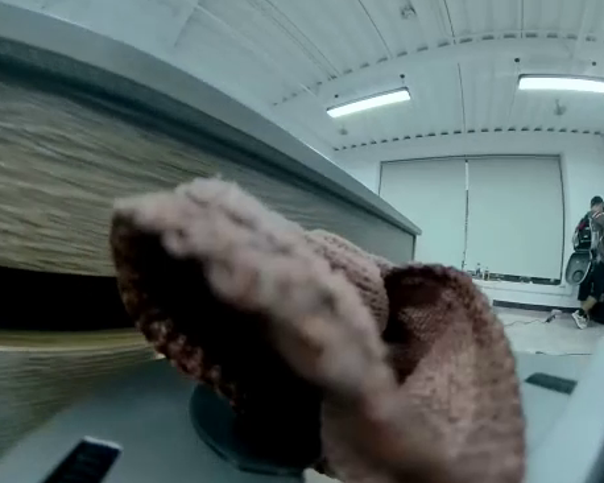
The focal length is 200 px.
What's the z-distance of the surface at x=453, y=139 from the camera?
276.8 centimetres.
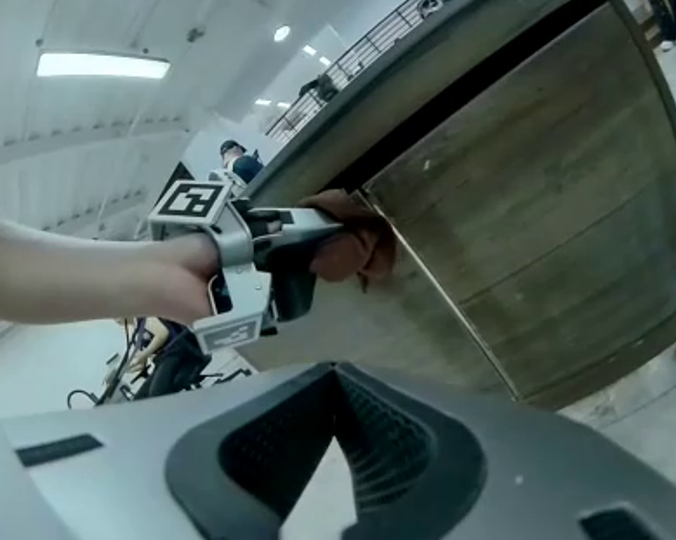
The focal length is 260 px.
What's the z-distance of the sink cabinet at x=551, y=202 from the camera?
24.2 centimetres.
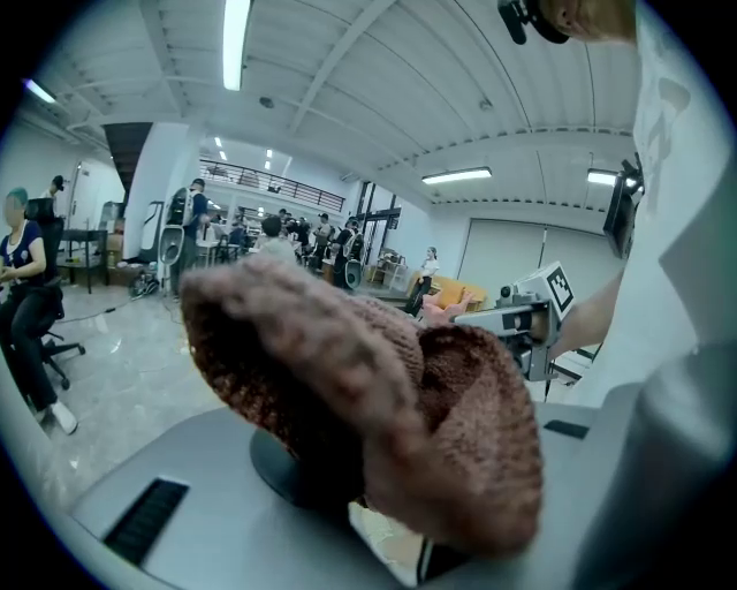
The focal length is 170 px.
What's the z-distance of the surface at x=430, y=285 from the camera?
342.4 centimetres.
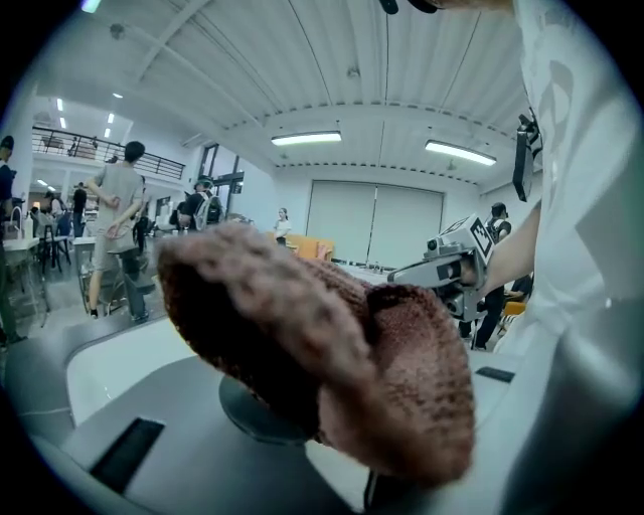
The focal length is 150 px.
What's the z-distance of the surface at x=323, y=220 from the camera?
408.1 centimetres.
